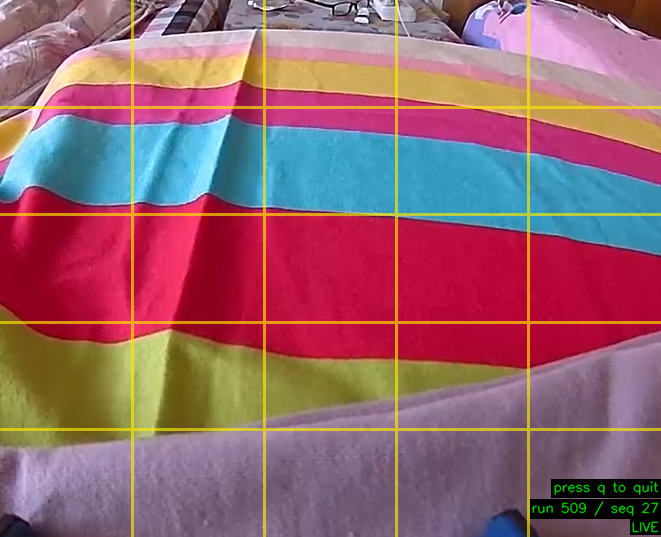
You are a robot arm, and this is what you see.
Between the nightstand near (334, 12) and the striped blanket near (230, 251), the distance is 109 centimetres.
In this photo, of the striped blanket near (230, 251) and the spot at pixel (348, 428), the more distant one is the striped blanket near (230, 251).
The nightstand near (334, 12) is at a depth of 111 centimetres.
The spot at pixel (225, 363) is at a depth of 14 centimetres.
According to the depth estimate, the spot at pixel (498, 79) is 32 centimetres from the camera.
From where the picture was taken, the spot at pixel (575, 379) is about 13 centimetres away.
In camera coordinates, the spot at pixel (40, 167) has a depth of 20 centimetres.
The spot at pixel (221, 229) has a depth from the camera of 19 centimetres.
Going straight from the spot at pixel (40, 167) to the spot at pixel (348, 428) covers 17 centimetres.
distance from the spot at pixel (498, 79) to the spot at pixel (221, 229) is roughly 23 centimetres
